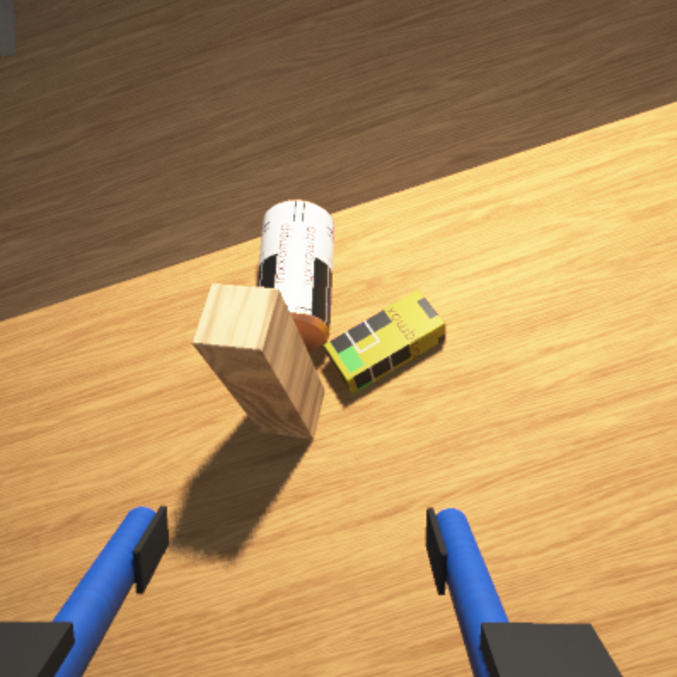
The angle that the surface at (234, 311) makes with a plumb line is 90°.
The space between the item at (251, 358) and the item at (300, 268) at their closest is 2.9 centimetres.
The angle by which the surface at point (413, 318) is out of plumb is 90°.
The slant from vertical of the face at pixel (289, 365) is 0°.
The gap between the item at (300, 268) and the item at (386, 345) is 0.5 centimetres.
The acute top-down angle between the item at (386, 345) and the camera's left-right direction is 29°.
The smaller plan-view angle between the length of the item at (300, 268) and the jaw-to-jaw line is 88°.
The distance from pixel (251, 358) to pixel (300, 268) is 15.0 centimetres.
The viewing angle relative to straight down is 31°.
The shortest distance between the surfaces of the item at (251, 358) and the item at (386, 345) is 1.8 centimetres.
